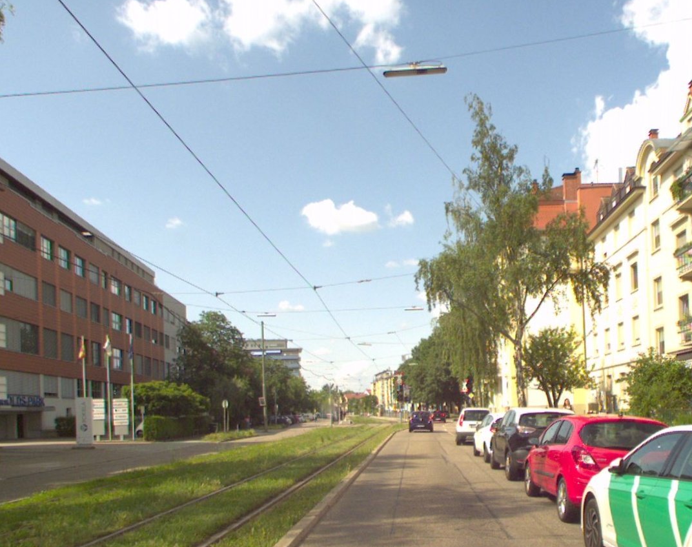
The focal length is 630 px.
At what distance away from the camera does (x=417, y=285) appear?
25721mm

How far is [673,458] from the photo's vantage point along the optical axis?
4.35 meters

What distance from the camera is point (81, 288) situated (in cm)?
6943

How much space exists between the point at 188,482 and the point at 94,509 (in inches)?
160

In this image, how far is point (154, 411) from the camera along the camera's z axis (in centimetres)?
4412

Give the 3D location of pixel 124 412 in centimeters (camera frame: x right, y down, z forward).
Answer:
(-1468, 932, 4253)

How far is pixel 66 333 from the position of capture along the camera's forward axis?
6431 centimetres

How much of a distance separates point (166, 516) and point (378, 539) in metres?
3.79

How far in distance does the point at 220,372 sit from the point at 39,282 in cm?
2032

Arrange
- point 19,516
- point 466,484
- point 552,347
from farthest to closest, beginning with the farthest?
point 552,347 → point 466,484 → point 19,516

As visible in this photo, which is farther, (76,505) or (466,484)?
(466,484)

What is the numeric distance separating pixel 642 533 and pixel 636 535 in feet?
0.37

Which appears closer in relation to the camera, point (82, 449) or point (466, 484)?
point (466, 484)

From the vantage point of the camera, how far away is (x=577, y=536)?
7.11m

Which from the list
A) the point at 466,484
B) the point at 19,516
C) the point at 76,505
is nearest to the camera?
the point at 19,516

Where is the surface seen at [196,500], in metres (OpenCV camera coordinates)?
(-2.50, 3.78, 10.31)

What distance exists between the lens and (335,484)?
39.1ft

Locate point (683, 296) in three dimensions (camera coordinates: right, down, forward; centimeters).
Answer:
(1708, 109, 3053)

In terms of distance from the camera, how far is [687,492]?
394 cm

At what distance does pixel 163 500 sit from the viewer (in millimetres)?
10403

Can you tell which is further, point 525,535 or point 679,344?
point 679,344

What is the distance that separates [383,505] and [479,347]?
1165 inches

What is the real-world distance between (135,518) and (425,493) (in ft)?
15.8
